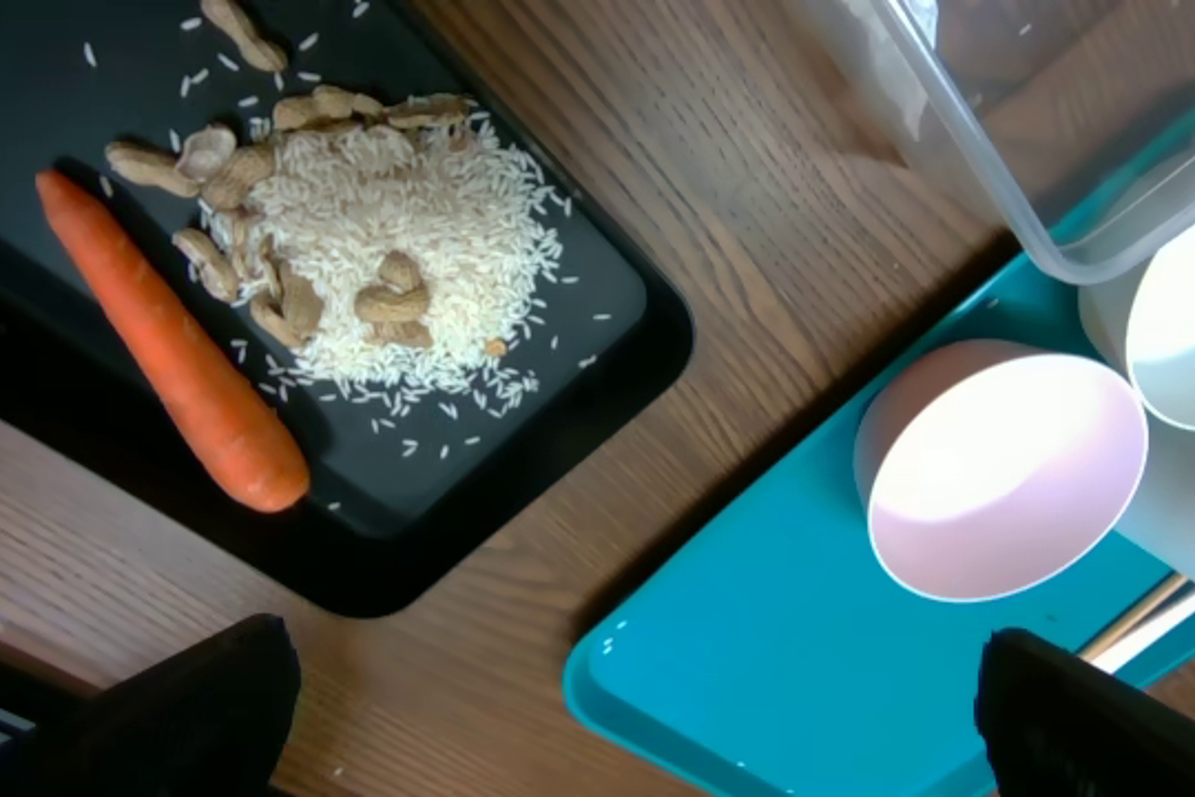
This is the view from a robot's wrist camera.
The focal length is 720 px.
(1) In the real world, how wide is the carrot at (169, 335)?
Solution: I'd estimate 0.9 inches.
